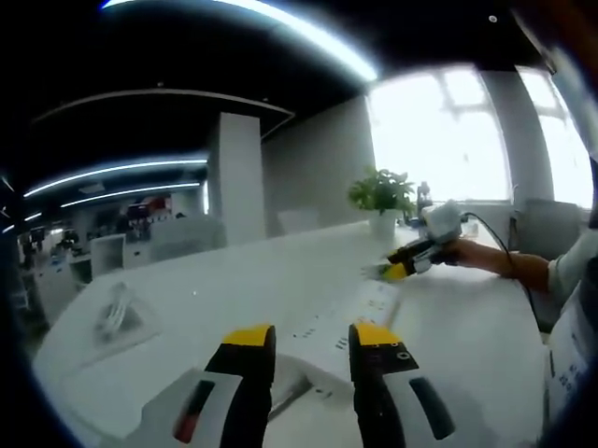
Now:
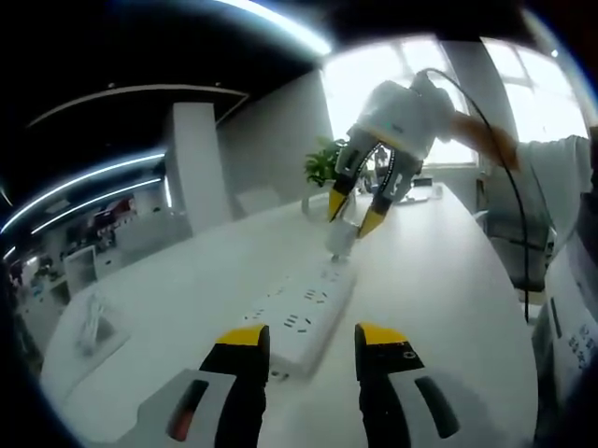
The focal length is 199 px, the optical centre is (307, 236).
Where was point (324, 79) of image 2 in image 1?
[370, 106]
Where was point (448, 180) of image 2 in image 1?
[484, 217]
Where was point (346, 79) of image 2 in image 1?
[390, 107]
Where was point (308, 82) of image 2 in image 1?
[354, 107]
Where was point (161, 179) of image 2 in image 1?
[200, 184]
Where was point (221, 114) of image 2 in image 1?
[267, 130]
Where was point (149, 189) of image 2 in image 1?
[187, 192]
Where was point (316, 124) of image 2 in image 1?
[359, 150]
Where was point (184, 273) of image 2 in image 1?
[219, 278]
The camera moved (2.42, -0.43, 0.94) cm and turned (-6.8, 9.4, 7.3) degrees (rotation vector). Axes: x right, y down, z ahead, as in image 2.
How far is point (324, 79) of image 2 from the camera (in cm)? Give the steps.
In image 1: (370, 106)
Lens distortion: too large to triangulate
Estimated depth ≈ 194.7 cm
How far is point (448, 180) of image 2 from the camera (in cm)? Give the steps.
In image 1: (484, 217)
Lens distortion: too large to triangulate
Estimated depth ≈ 168.6 cm
